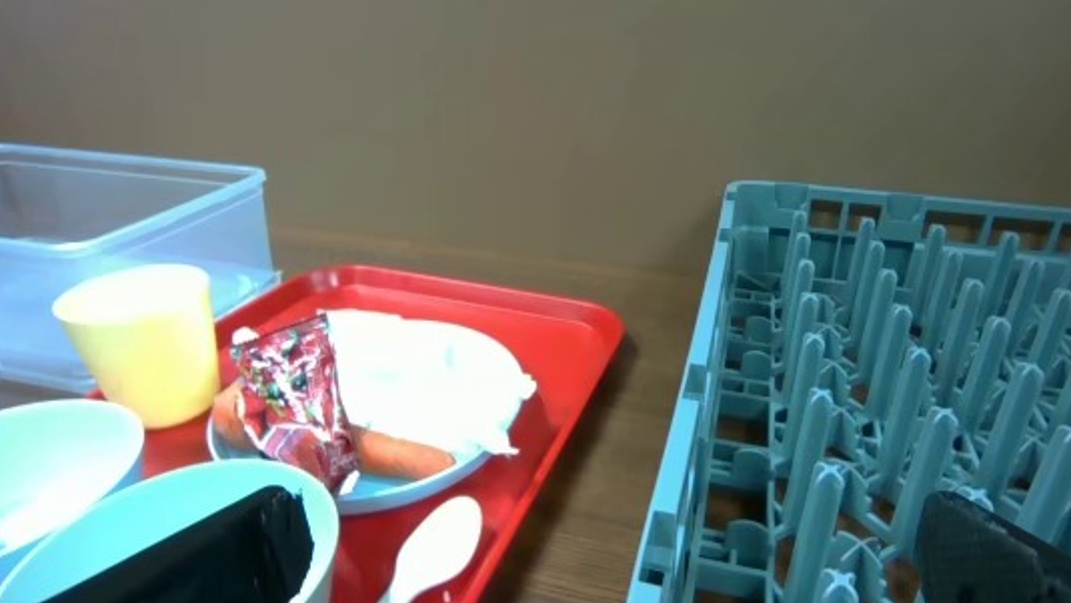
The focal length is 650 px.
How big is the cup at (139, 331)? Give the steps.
Real span ≈ 10.2 cm
Opposite edges: (125, 271), (163, 425)
Apparent span = √((163 - 125)² + (425 - 271)²) = 159 px
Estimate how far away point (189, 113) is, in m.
0.700
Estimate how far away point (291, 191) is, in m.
0.711
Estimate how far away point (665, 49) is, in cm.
55.6
